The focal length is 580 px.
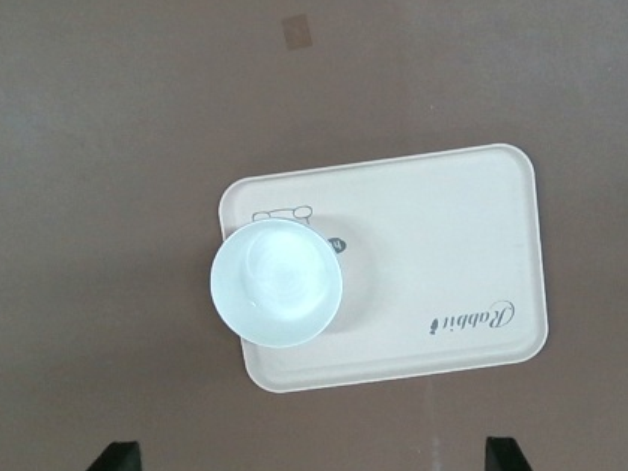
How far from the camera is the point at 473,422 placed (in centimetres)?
59.4

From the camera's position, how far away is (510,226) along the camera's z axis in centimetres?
55.6

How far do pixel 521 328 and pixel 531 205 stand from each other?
125 millimetres

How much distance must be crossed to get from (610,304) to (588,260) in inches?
2.02

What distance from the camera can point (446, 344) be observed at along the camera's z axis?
58.1cm

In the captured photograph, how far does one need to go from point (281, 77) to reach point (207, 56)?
0.07 m

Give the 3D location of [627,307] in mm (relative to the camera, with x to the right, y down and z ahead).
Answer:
(316, 72, 562)

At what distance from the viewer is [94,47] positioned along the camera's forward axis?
1.848 feet

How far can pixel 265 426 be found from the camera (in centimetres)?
61.3

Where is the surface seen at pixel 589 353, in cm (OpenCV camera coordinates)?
(28.1, 12.1, 57.3)

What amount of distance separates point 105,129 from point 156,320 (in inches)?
7.74

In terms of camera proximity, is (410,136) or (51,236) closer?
(410,136)

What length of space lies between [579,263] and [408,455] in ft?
0.87

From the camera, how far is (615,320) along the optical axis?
56.5 cm

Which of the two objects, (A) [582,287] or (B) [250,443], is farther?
(B) [250,443]

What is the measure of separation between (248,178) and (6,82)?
251 mm

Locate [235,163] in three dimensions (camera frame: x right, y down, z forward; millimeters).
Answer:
(-76, -70, 571)

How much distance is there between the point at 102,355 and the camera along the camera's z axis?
2.013ft

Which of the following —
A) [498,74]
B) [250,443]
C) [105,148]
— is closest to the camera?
[498,74]

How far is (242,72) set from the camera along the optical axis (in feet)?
1.82

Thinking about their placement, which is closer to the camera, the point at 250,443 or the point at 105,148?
the point at 105,148

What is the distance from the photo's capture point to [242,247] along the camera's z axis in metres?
0.55

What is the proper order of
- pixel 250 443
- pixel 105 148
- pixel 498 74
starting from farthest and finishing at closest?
pixel 250 443
pixel 105 148
pixel 498 74
